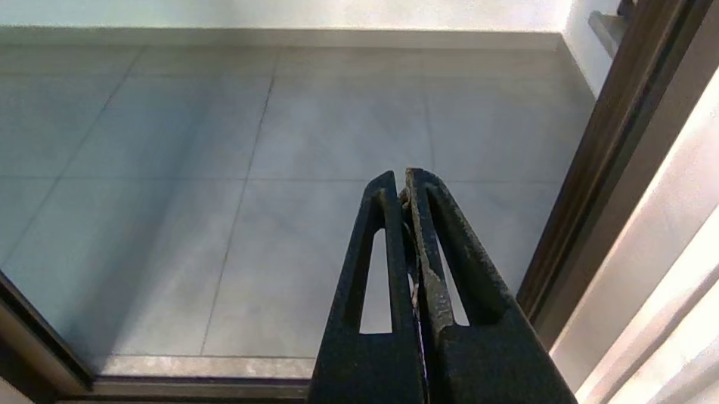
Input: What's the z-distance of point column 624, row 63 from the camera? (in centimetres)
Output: ~48.9 cm
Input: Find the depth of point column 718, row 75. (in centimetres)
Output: ~40.3 cm
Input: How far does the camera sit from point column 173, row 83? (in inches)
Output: ~69.5 in
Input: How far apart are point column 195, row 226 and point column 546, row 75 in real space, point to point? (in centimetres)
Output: ~131.8 cm
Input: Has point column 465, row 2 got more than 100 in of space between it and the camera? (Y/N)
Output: N
